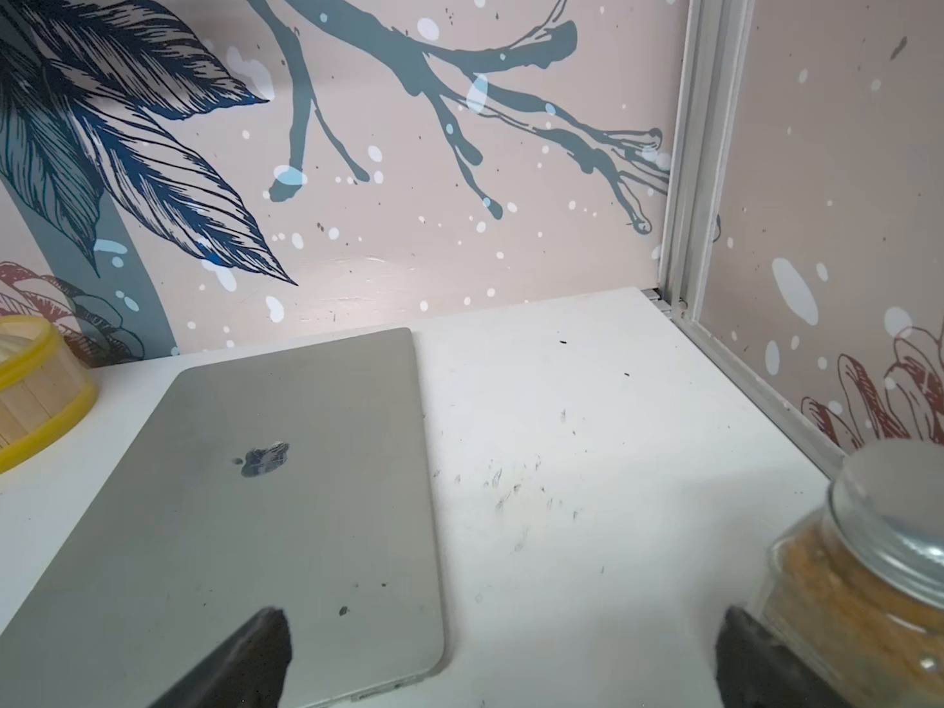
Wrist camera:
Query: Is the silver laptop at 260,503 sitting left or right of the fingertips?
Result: left
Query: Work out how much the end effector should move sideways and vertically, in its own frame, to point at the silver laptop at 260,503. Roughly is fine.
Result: left 15 cm; down 9 cm
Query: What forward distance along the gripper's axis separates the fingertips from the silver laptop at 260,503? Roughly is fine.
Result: 15 cm
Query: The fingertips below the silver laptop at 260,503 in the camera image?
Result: yes
